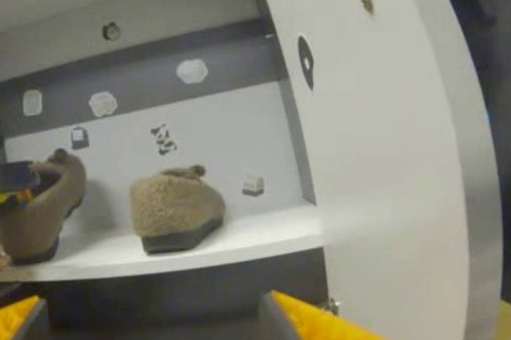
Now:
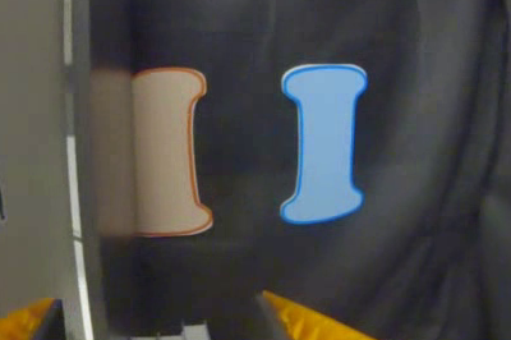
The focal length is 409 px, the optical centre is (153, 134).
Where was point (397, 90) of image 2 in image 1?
[485, 19]
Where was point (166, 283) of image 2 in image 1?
hidden
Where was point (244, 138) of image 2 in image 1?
hidden
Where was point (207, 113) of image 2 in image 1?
hidden
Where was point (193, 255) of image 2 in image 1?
hidden
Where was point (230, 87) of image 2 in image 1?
hidden
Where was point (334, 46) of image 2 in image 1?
out of view
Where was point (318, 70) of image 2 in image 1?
hidden
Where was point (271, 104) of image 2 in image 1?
hidden
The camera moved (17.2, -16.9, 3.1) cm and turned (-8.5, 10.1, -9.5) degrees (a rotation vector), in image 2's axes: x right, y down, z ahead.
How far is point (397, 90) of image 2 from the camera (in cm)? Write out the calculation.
Same point in image 1: (485, 19)
Lens distortion: too large to triangulate
Estimated depth ≈ 67.1 cm
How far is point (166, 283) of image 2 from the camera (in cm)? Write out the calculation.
Same point in image 1: hidden, so can't triangulate
Estimated depth ≈ 73.1 cm
